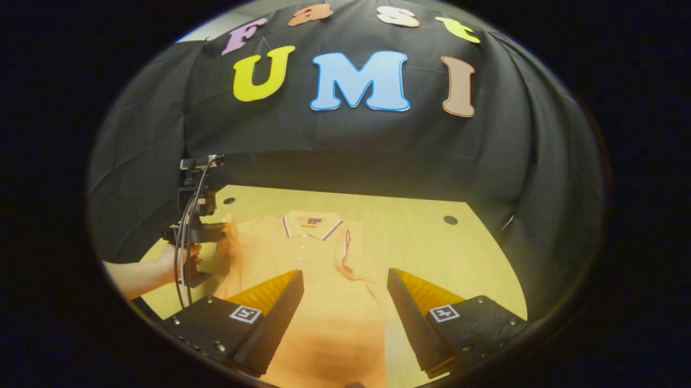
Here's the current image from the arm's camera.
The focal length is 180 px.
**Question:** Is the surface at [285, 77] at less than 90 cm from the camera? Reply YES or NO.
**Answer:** YES

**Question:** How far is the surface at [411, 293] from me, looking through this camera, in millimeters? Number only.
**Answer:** 99

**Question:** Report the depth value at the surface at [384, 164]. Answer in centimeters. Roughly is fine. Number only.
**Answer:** 59

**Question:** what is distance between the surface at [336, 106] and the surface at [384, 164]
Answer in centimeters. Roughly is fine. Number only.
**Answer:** 29

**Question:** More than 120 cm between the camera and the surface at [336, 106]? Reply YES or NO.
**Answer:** NO

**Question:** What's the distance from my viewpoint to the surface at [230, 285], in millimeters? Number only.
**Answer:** 250

